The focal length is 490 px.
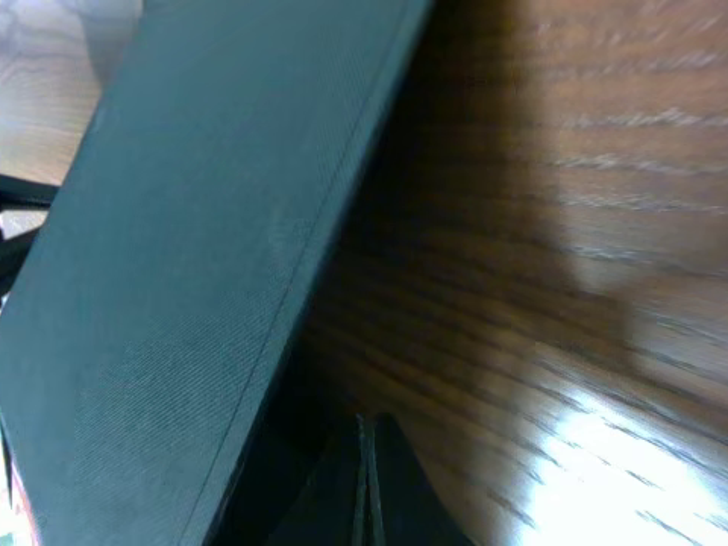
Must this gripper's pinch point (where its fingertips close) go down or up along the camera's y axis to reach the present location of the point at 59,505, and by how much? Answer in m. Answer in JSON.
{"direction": "down", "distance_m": 0.025}

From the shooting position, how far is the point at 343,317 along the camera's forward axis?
0.150 metres

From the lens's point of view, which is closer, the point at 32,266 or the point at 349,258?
the point at 349,258

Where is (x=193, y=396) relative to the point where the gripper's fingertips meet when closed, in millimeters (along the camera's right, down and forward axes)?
(-35, -9, 7)

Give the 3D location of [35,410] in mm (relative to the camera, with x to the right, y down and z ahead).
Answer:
(-104, 44, 154)

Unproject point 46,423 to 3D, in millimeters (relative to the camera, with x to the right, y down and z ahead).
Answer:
(-95, 45, 146)

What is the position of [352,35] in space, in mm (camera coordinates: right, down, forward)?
(-2, -51, 105)

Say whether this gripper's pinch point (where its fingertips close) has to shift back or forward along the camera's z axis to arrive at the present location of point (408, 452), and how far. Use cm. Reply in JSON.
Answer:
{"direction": "back", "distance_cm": 1.9}

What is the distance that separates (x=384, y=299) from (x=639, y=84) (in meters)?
0.078

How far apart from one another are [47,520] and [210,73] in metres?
0.132

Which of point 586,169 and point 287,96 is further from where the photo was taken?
point 287,96

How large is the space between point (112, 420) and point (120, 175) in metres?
0.094

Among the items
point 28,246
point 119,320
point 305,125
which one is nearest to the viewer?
point 305,125

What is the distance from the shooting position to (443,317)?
4.76 inches

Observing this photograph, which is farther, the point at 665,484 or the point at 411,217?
the point at 411,217

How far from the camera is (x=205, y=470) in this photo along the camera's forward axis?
0.302 ft

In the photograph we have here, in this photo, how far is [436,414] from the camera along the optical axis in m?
0.127

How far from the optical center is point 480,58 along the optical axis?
0.104 meters

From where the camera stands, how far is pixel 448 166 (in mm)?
114

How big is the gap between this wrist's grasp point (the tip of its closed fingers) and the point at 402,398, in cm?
4.2

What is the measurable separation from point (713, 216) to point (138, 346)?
0.407ft

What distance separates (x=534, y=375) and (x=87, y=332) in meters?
0.128

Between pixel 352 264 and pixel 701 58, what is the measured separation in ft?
0.306

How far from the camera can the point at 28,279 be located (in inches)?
8.22

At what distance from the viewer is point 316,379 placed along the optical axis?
16.6 cm

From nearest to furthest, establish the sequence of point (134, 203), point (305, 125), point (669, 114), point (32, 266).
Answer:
point (669, 114)
point (305, 125)
point (134, 203)
point (32, 266)

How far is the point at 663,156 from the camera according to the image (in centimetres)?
8.1
